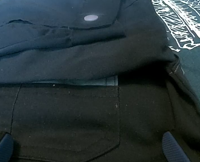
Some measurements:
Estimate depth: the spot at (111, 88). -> Somewhere near 12.3 cm.
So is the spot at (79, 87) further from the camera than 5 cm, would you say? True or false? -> true
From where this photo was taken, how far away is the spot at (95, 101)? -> 12.0 cm.
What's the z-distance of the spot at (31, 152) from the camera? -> It's about 10.2 cm away.
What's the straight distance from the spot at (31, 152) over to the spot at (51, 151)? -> Best guess: 1.4 cm.
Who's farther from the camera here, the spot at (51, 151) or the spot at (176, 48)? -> The spot at (176, 48), it's more distant.
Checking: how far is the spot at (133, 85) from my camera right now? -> It's 12.3 cm away.
